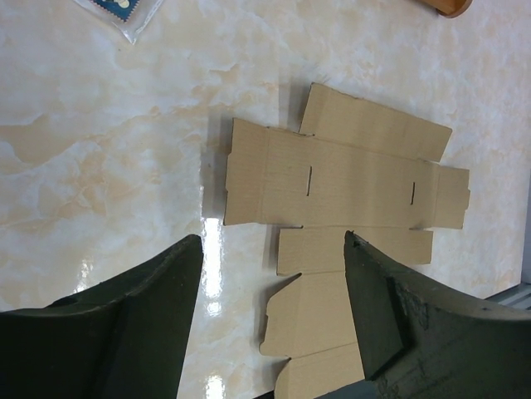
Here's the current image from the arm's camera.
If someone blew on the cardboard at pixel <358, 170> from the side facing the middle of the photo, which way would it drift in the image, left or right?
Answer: Right
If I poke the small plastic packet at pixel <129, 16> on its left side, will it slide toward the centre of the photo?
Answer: Yes
